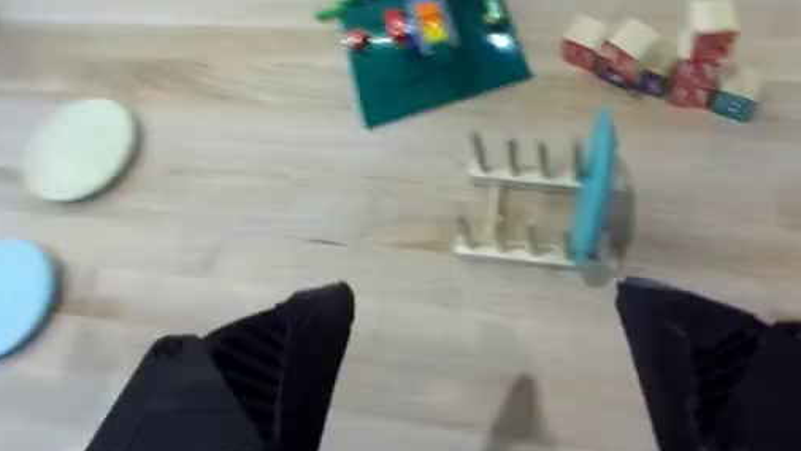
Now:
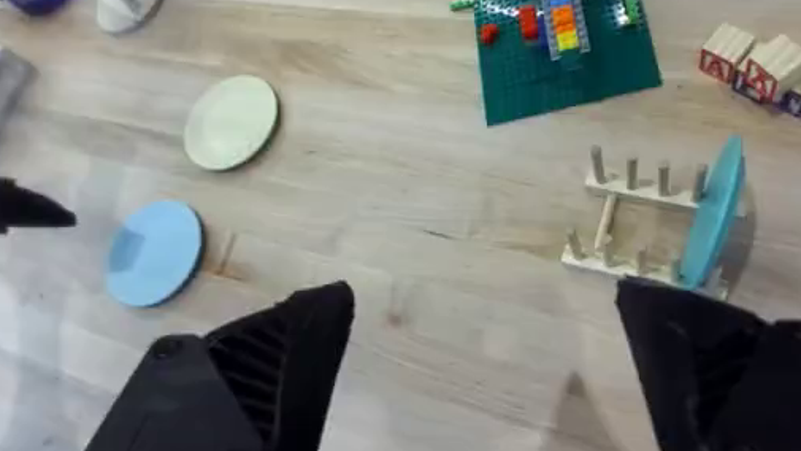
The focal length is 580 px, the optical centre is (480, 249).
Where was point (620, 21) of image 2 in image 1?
[485, 21]
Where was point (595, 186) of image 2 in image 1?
[480, 176]
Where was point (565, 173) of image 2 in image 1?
[448, 168]
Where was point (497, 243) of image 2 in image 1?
[387, 244]
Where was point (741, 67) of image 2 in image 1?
[602, 52]
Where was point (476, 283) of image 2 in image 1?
[369, 287]
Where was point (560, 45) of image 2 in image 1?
[429, 37]
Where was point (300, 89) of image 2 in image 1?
[158, 109]
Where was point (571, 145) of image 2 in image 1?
[451, 140]
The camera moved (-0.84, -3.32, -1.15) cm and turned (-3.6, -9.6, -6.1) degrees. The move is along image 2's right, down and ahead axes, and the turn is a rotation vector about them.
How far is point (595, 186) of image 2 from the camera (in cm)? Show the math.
Same point in image 1: (480, 176)
Lens distortion: small
Corrected for the turn = (480, 176) rotated by (3.6, 9.6, 6.1) degrees = (588, 143)
Parallax in y = 143 - 186 = -43 px
Pixels from centre = 143 - 249 = -106 px
Depth = (focal length * move down - pixels from centre * move ahead) / parallax = (580 * (-3.32) - (-106) * (-1.15)) / (-43) = (-1925.6 - 121.9) / (-43) = -2047.5 / (-43) = 47.6 cm
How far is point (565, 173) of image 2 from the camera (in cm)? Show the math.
Same point in image 1: (448, 168)
Lens distortion: small
Corrected for the turn = (448, 168) rotated by (3.6, 9.6, 6.1) degrees = (556, 132)
Parallax in y = 132 - 173 = -41 px
Pixels from centre = 132 - 249 = -117 px
Depth = (focal length * move down - pixels from centre * move ahead) / parallax = (580 * (-3.32) - (-117) * (-1.15)) / (-41) = (-1925.6 - 134.55) / (-41) = -2060.15 / (-41) = 50.2 cm
